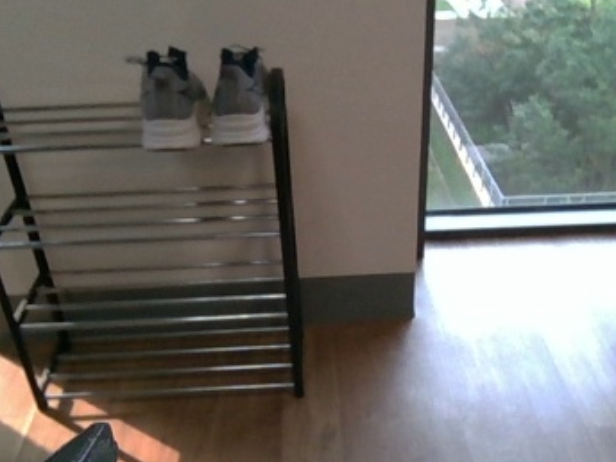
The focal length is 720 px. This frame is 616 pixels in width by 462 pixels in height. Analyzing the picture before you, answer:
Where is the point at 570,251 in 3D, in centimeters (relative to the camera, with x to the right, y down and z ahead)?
(61.3, 4.8, 163.1)

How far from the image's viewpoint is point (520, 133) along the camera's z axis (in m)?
1.647

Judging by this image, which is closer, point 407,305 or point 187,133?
point 187,133

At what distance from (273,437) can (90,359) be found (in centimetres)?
41.7

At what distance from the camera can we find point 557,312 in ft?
4.654

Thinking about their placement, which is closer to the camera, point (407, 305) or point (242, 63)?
point (242, 63)

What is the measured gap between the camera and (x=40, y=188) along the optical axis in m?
1.280

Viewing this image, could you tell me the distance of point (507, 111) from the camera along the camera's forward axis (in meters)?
1.623

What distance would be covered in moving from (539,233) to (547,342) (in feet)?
1.407

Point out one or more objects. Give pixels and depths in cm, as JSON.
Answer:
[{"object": "green trees", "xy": [588, 67], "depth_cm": 157.3}]

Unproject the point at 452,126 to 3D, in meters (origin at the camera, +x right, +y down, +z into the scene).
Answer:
(0.331, -0.238, 1.639)

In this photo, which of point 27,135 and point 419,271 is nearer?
point 27,135

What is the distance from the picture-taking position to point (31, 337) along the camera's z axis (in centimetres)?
136.9

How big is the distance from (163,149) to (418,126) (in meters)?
0.420

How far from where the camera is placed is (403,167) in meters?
1.245

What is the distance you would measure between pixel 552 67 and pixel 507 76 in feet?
0.327

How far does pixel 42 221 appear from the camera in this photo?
4.305 feet

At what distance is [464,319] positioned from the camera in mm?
1398
